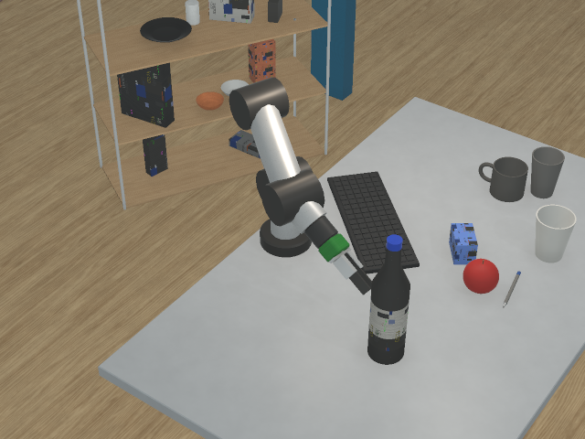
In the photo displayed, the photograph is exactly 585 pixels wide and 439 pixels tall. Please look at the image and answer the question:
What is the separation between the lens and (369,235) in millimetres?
2450

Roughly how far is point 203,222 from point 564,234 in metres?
1.882

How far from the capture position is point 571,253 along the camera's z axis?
7.959 feet

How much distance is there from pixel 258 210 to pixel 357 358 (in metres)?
1.902

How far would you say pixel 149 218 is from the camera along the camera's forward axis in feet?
13.093

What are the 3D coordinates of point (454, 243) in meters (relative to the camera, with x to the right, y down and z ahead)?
(0.365, 0.055, 2.377)

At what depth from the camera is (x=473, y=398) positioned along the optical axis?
6.839ft

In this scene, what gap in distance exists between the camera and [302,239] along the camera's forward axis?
241.2 centimetres

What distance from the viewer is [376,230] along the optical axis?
2.466 metres

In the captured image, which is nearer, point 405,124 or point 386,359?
point 386,359

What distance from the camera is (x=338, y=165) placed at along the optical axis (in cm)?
269.3

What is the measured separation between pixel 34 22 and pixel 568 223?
11.545 ft

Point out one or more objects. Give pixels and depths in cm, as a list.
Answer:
- bottle (388, 307): 205.5 cm
- mug (506, 178): 253.4 cm

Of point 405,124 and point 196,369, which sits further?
point 405,124

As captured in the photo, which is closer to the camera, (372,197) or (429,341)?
(429,341)

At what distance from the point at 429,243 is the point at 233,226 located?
1593 millimetres

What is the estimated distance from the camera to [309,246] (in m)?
2.433

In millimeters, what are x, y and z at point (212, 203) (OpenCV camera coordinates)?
(-308, -62, 4061)
